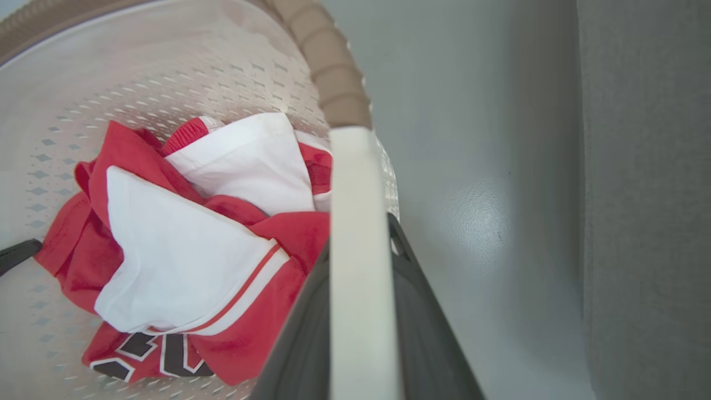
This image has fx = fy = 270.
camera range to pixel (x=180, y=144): 0.173 m
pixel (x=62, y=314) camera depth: 0.182 m
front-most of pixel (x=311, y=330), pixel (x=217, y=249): pixel (x=311, y=330)
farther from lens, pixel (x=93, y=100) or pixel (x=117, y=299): pixel (x=117, y=299)
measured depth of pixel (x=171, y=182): 0.165 m
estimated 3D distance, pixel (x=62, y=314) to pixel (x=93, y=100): 0.156 m
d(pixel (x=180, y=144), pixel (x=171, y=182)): 0.026 m
